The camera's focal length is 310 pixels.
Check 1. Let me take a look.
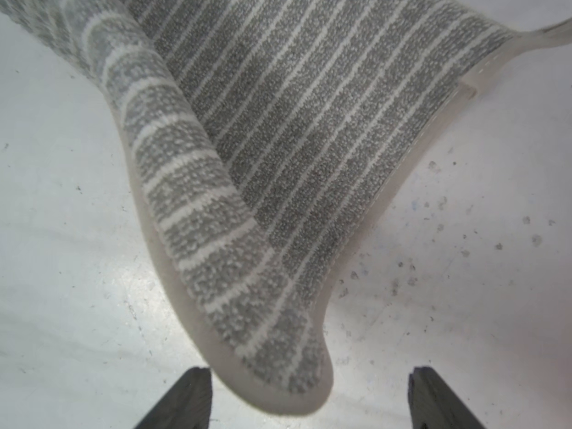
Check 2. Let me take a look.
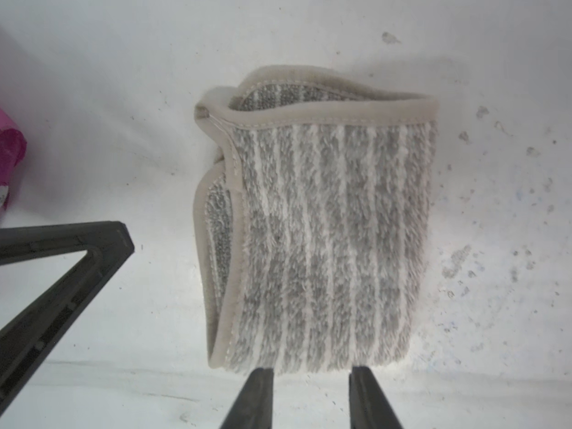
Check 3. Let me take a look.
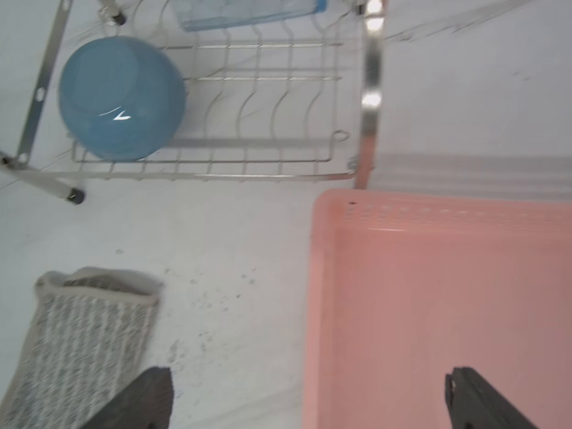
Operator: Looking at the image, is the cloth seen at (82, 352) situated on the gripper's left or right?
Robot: Left!
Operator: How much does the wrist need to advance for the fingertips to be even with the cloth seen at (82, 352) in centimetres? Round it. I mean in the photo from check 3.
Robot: The cloth seen at (82, 352): 15 centimetres.
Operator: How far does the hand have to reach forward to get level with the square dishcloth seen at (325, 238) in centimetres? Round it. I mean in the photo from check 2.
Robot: Looks like 8 centimetres.
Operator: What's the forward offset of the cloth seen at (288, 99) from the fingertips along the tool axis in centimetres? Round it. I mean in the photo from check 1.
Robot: About 10 centimetres, forward only.
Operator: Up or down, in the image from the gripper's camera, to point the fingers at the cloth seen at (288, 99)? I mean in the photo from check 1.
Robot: Up, toward the cloth seen at (288, 99).
